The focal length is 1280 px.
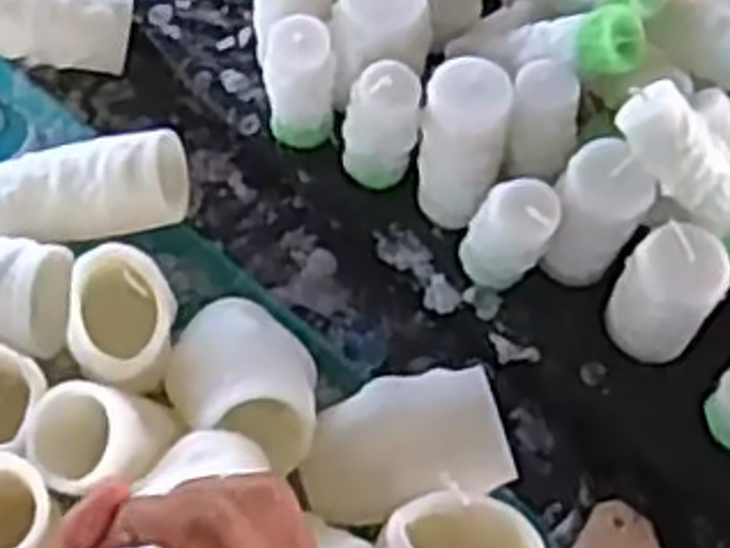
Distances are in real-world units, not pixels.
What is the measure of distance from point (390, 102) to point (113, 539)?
0.374 m

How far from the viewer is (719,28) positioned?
73.8cm

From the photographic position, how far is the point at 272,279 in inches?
32.75

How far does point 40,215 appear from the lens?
0.784 m

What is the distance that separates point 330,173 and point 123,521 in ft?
1.401

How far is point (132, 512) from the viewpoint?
1.360 ft

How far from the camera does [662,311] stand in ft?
2.302

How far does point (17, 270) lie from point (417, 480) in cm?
25.9

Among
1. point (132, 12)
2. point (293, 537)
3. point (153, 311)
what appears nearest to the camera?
point (293, 537)

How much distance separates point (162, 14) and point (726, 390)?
42.5 cm

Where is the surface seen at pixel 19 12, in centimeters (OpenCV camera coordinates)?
(-23.0, -17.3, 82.9)

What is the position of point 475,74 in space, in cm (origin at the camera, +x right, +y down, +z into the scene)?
(6.1, -11.1, 71.3)

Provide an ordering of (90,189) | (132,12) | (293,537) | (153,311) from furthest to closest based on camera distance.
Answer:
(132,12) > (90,189) > (153,311) > (293,537)

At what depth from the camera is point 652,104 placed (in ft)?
2.228

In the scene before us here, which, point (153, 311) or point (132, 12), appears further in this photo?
point (132, 12)

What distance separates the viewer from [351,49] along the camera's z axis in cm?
75.1

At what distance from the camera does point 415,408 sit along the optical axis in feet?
2.406

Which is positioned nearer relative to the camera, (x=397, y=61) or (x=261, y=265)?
(x=397, y=61)

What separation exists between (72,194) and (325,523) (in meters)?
0.250

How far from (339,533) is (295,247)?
0.684 ft

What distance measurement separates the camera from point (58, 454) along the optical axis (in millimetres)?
681

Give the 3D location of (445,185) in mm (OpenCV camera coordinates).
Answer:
(47, -53, 763)

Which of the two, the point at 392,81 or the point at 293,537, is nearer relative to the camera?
the point at 293,537
